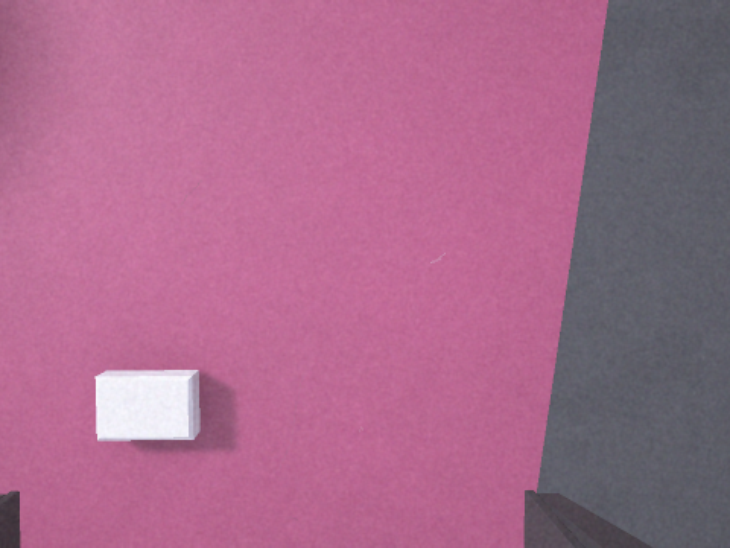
Please report the distance between the lens and the block at column 148, row 405. (Unit: m) Answer in JSON. Answer: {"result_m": 0.165}
the depth at pixel column 467, row 201? (Unit: m) Answer in JSON. Answer: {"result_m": 0.178}
Please verify whether the lens is less than 0.09 m from pixel column 85, row 177. Answer in JSON. Answer: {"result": false}
camera to pixel column 289, row 457 distance pls
(Unit: m) Answer in JSON. Answer: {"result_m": 0.178}
How far do you reckon pixel column 282, row 224 is from the block at column 148, row 405? (Unit: m) Answer in JSON. Answer: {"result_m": 0.062}
need distance pixel column 85, row 177 to pixel column 467, row 201
(Unit: m) Answer in JSON. Answer: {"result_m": 0.109}
What's the z-distance of pixel column 236, row 487 from the camera? (Unit: m) Answer in JSON. Answer: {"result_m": 0.178}
